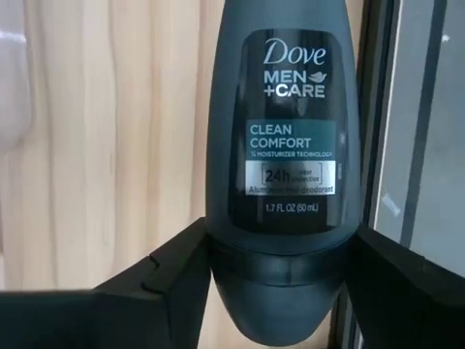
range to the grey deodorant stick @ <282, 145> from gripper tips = 0.04 metres.
